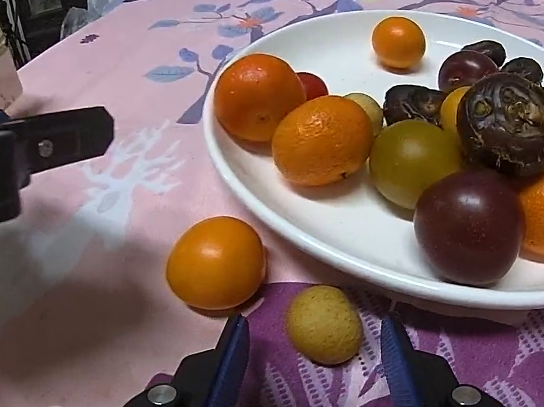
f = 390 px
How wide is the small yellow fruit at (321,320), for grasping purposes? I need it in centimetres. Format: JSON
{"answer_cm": 2.3}
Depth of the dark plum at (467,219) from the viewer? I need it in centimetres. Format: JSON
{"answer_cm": 11.7}
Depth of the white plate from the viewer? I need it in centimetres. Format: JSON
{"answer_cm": 16.2}
